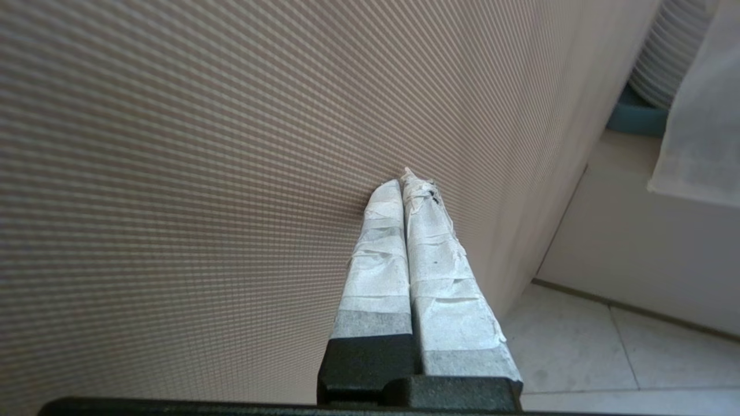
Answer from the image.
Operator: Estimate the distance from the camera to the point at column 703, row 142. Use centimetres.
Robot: ~41.9 centimetres
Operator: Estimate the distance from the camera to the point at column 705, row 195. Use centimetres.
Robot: ~42.5 centimetres
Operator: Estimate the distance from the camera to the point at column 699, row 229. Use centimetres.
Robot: ~48.7 centimetres
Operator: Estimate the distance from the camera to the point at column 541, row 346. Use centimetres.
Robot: ~75.6 centimetres
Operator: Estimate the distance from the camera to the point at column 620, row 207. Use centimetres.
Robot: ~51.4 centimetres
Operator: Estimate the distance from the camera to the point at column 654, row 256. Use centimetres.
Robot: ~57.1 centimetres
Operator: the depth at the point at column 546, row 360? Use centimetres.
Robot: ~74.0 centimetres
